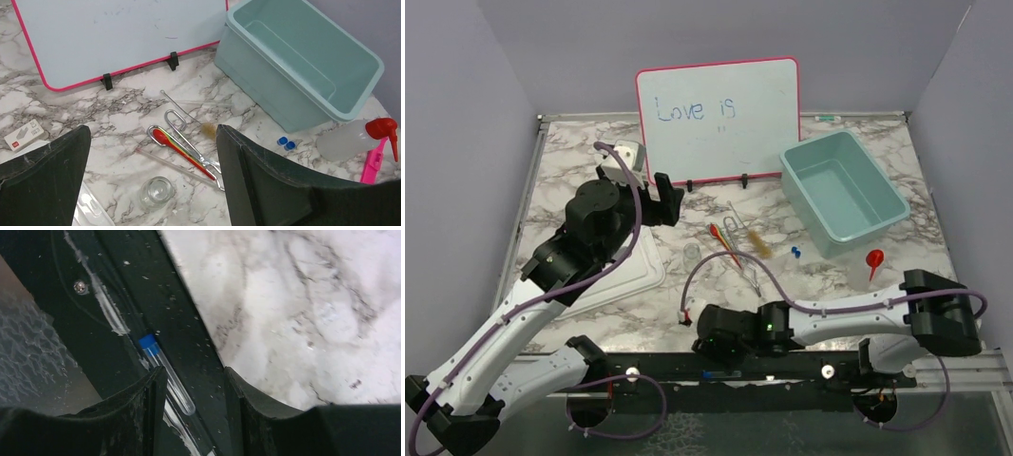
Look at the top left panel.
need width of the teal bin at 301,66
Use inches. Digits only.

11.2

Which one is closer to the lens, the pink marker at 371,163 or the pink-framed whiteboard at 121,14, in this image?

pink-framed whiteboard

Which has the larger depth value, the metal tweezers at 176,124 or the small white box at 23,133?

metal tweezers

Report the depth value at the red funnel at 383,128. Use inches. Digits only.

16.8

